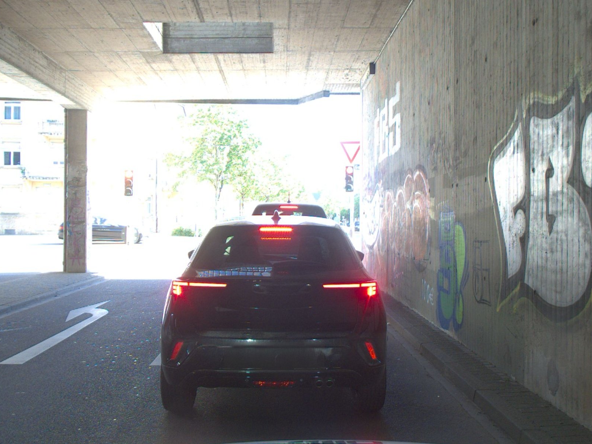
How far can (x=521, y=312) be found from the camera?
544 cm

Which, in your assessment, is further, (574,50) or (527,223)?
(527,223)

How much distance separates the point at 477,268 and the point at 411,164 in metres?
3.66

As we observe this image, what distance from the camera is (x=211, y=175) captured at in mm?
63591

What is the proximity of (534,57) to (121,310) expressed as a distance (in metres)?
7.40

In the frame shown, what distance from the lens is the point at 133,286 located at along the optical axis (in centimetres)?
1352

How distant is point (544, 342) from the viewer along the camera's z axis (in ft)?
16.4

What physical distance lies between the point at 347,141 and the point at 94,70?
340 inches

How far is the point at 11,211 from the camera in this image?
4742 centimetres

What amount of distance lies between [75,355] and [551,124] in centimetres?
536

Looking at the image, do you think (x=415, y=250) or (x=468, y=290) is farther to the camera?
(x=415, y=250)

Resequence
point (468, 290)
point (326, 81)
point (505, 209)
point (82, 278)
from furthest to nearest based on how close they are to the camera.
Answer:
point (326, 81)
point (82, 278)
point (468, 290)
point (505, 209)

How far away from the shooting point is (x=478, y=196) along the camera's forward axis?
664 cm

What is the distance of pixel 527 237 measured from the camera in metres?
5.36

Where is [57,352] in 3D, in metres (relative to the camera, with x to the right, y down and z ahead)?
(-2.72, 1.41, 6.85)

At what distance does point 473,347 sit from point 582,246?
2715 mm

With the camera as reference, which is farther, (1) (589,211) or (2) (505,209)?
(2) (505,209)

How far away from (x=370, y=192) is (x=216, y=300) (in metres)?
10.4

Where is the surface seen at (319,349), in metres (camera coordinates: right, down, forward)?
(0.17, 0.89, 4.36)

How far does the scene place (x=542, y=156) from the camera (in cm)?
503

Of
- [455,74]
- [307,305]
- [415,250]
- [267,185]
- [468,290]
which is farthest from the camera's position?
[267,185]

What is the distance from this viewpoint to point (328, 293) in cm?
432

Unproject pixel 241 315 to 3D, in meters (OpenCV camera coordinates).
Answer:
(-0.40, 0.64, 4.32)
